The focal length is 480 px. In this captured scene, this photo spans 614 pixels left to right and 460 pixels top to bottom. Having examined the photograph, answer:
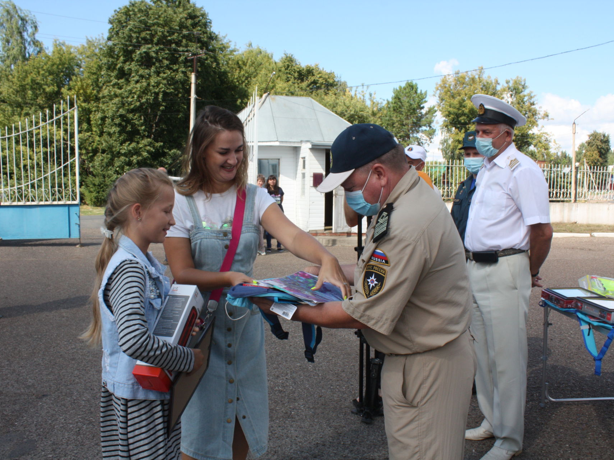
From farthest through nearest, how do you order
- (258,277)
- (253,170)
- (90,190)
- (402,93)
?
(402,93) > (90,190) > (253,170) > (258,277)

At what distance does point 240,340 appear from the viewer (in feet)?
7.41

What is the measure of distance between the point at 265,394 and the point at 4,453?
2002mm

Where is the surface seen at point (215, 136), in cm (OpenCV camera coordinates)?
(-40, -41, 211)

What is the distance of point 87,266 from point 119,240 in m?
8.47

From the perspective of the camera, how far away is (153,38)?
3097 centimetres

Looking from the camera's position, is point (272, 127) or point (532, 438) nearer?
point (532, 438)

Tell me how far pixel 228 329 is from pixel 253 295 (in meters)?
0.56

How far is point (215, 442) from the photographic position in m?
2.21

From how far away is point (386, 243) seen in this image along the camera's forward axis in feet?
5.29

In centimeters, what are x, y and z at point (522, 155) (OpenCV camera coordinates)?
(146, -51, 325)

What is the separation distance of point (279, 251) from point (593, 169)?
576 inches

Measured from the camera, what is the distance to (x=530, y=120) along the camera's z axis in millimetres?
38841

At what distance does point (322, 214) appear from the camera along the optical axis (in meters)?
15.9

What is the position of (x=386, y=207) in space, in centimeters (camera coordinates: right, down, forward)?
(28, -8, 168)

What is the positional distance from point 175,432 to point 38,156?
14038 millimetres

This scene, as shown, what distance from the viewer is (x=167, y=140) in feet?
107

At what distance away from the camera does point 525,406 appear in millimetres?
3629

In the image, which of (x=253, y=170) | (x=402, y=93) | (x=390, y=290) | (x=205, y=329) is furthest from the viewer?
(x=402, y=93)

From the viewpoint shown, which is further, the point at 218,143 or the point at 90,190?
the point at 90,190

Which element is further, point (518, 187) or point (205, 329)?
point (518, 187)

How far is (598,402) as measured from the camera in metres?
3.93

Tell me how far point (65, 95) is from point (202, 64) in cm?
1097
